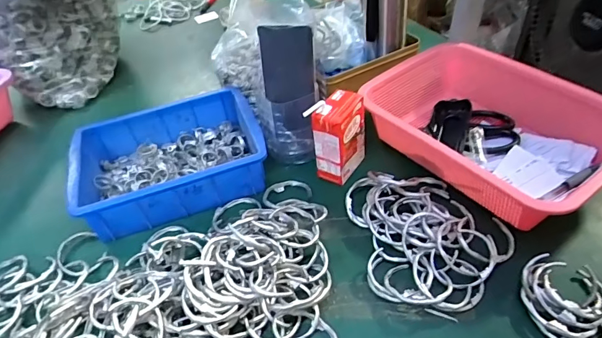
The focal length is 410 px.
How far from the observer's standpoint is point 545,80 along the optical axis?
60.9 cm

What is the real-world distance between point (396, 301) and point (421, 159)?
19.6 centimetres

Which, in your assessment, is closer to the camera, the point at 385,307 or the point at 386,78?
the point at 385,307

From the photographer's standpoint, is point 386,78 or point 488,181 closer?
point 488,181

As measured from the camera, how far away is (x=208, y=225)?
1.705 feet

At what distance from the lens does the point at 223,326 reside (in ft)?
1.281

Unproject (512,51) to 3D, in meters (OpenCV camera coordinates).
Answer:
(0.800, -0.446, 1.550)

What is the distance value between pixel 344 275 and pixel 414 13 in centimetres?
148.0

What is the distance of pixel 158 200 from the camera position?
50.7 centimetres

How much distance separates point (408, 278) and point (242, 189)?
237mm

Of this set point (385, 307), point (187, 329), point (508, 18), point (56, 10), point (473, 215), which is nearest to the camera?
point (187, 329)

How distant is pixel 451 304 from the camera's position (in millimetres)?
409

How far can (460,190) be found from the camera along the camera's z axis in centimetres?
51.6

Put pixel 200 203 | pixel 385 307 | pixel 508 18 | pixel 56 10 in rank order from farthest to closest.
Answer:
pixel 508 18 → pixel 56 10 → pixel 200 203 → pixel 385 307

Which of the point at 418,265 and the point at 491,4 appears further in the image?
the point at 491,4

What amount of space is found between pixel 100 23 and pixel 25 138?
245mm

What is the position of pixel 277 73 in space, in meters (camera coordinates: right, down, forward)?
(-0.032, -0.129, 0.553)

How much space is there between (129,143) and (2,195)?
7.94 inches

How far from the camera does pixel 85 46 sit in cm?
73.7

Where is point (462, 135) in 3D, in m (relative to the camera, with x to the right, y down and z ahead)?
(0.213, -0.044, 0.542)

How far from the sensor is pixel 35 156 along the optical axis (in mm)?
674

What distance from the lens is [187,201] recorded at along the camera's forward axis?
0.524 meters

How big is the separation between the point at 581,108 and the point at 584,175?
12.3 cm
